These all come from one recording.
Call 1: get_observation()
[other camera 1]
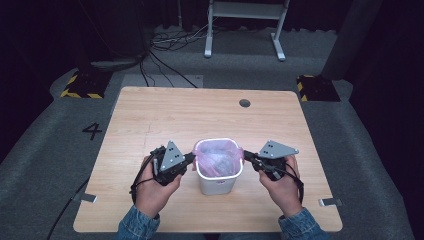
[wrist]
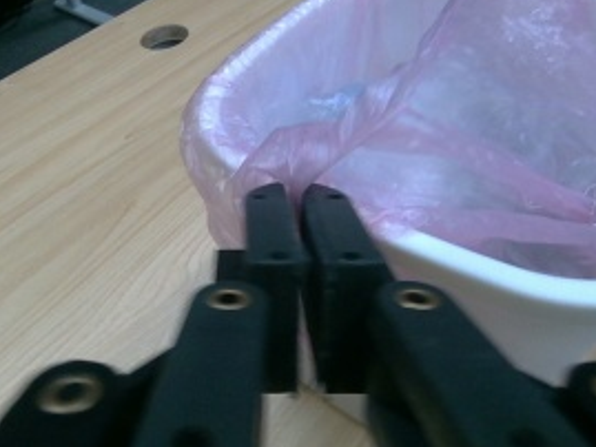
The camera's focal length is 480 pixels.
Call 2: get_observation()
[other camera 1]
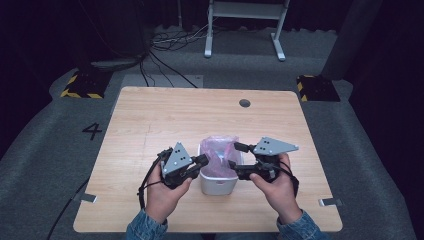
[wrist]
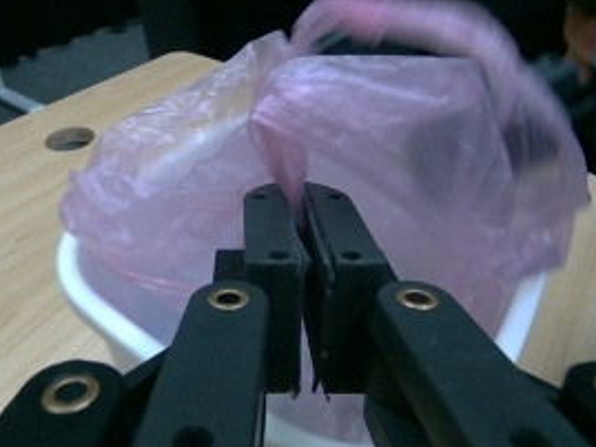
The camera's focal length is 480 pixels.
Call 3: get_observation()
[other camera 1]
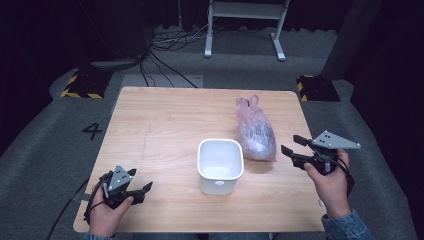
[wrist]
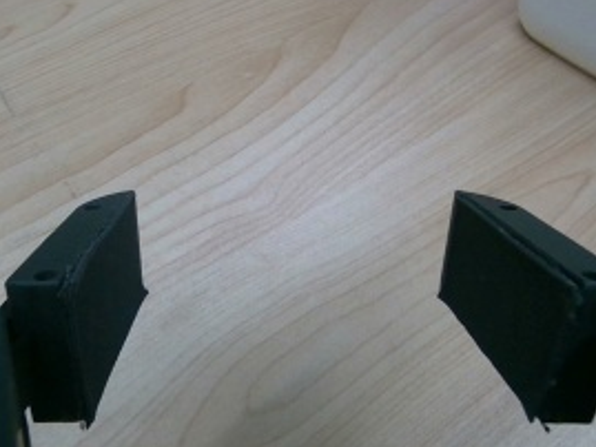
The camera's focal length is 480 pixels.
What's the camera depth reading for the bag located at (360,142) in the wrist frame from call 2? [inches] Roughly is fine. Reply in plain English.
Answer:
The bag located at (360,142) in the wrist frame from call 2 sits 4 inches from the camera.
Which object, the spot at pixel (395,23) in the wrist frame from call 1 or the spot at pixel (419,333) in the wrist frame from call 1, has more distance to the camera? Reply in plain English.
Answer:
Seen from the camera, of the spot at pixel (395,23) in the wrist frame from call 1 and the spot at pixel (419,333) in the wrist frame from call 1 the further one is the spot at pixel (395,23) in the wrist frame from call 1.
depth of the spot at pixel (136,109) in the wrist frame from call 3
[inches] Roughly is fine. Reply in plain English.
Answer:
The spot at pixel (136,109) in the wrist frame from call 3 appears at a camera distance of 8 inches.
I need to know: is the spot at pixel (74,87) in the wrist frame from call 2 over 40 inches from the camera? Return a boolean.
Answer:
true
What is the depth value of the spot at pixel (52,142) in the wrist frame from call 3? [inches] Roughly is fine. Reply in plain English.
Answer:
Measured from the camera, the spot at pixel (52,142) in the wrist frame from call 3 is 7 inches away.
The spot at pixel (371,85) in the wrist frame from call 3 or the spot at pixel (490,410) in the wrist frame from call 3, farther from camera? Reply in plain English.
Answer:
Of the spot at pixel (371,85) in the wrist frame from call 3 and the spot at pixel (490,410) in the wrist frame from call 3, the one farther from the camera is the spot at pixel (371,85) in the wrist frame from call 3.
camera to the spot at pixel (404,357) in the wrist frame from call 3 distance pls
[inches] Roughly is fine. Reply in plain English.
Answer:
The distance between the camera and the spot at pixel (404,357) in the wrist frame from call 3 comes out to 6 inches.
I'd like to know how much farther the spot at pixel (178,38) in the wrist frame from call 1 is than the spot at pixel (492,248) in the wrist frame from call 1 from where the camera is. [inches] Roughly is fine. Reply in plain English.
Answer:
The camera's distance to the spot at pixel (178,38) in the wrist frame from call 1 is greater than its distance to the spot at pixel (492,248) in the wrist frame from call 1 by 14 inches.
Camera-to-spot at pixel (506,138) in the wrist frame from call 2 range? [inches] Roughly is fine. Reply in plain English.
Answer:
Seen from the camera, the spot at pixel (506,138) in the wrist frame from call 2 lies at a depth of 4 inches.
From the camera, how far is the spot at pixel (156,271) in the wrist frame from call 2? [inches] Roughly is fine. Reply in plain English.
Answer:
The distance between the camera and the spot at pixel (156,271) in the wrist frame from call 2 comes out to 6 inches.
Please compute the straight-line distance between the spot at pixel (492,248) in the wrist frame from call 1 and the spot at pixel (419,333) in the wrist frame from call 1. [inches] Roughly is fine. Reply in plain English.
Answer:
Going straight from the spot at pixel (492,248) in the wrist frame from call 1 to the spot at pixel (419,333) in the wrist frame from call 1 covers 3 inches.
